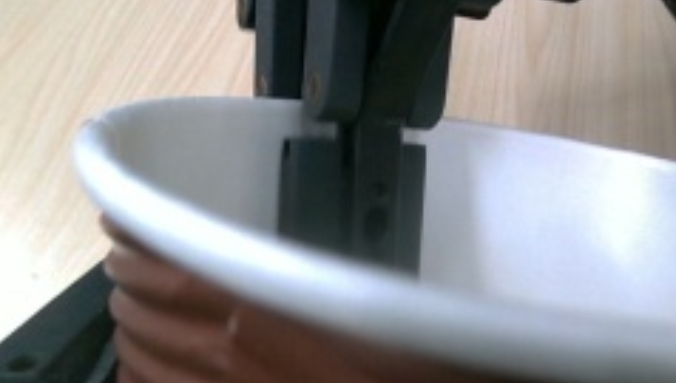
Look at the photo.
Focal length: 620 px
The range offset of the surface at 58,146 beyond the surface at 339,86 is 10.3 inches.
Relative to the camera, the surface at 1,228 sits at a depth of 12.5 inches.
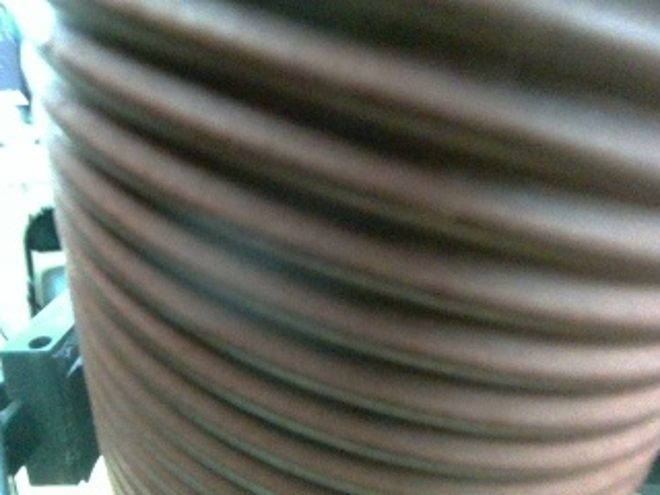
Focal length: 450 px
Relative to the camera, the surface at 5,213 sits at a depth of 49.0 inches.
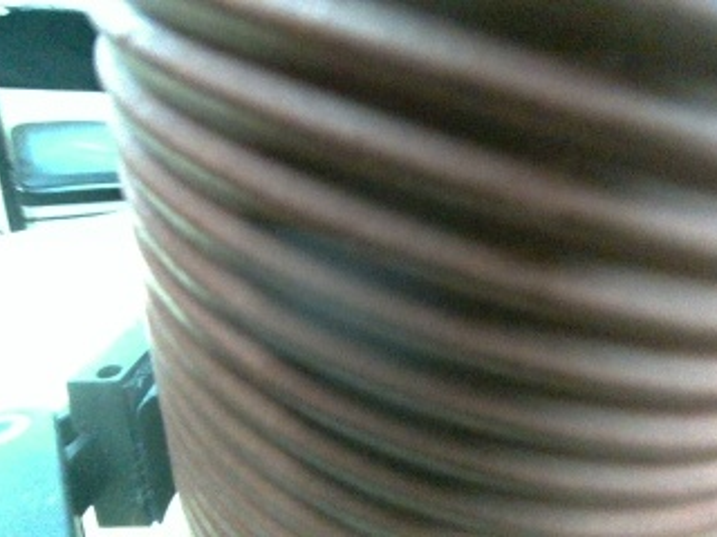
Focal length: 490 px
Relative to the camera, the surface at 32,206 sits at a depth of 41.1 inches.
